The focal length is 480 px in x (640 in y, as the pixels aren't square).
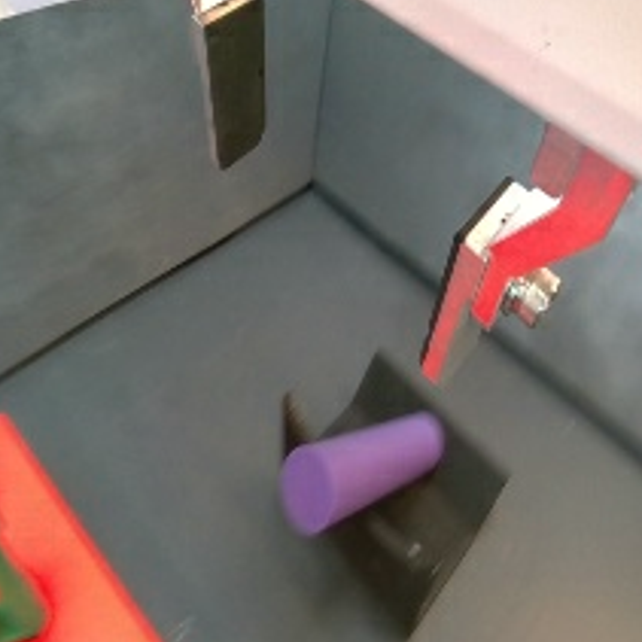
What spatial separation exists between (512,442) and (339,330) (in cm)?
16.5

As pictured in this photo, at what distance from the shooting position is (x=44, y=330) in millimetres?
404

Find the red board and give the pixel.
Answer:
(71,625)

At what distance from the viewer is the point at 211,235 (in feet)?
1.622

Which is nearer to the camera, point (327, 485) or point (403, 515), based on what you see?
point (327, 485)

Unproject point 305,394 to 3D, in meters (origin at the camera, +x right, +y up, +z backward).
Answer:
(-0.013, -0.047, -0.405)

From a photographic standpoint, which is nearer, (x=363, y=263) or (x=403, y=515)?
(x=403, y=515)

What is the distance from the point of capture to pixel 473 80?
49.4cm

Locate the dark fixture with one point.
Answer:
(430, 546)

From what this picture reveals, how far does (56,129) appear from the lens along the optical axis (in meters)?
0.416

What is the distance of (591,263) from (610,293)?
0.96 inches

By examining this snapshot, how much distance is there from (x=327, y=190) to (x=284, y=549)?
33.3 centimetres

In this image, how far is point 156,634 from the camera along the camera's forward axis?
291mm

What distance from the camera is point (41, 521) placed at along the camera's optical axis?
0.273m

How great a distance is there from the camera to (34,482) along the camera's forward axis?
28.7 centimetres

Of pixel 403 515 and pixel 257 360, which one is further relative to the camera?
pixel 257 360

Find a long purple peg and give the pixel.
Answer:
[366, 467]

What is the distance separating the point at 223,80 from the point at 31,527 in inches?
9.71

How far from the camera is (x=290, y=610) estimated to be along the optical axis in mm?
306

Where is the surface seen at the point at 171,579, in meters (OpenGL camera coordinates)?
(-0.100, -0.130, -0.310)
